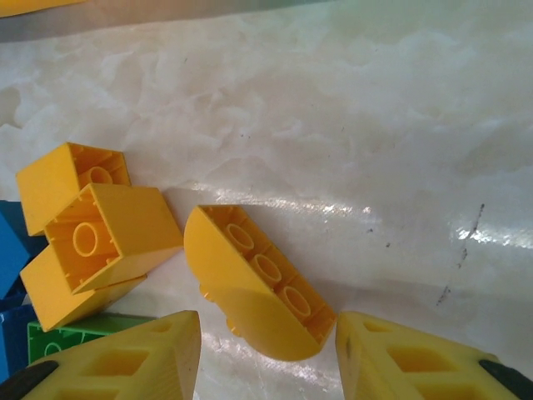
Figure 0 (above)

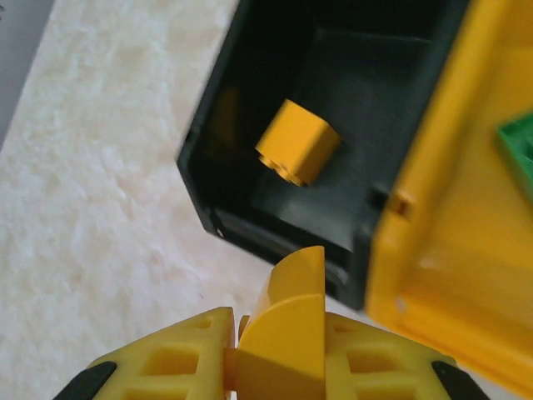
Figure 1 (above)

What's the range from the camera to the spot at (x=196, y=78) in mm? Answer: 303 millimeters
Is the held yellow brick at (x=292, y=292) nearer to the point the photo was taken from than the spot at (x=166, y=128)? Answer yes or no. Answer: yes
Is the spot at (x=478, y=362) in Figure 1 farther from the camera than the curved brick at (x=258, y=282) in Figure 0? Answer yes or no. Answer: yes
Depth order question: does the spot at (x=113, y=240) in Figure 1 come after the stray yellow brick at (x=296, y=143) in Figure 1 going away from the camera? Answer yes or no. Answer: yes
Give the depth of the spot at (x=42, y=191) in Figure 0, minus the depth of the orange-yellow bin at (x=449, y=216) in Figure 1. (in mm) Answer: -34 millimeters
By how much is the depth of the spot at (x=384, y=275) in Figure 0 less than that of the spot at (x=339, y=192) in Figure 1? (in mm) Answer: 96 millimeters
